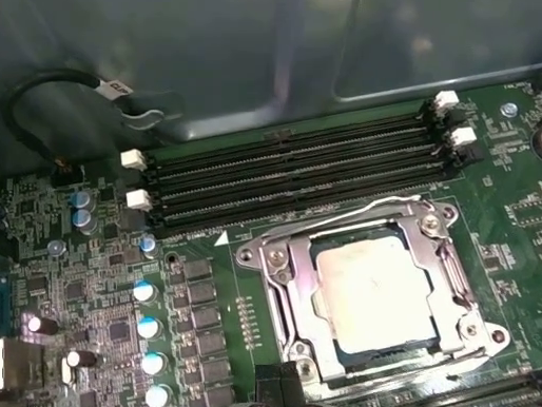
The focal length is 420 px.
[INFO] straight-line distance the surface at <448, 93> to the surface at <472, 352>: 11.5 cm
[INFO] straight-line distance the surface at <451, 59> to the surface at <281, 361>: 15.6 cm
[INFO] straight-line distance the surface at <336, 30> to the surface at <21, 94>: 11.9 cm
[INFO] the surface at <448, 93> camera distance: 19.8 cm
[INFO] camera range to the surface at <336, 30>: 16.4 cm
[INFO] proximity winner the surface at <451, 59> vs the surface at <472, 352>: the surface at <472, 352>
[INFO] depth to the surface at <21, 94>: 14.5 cm
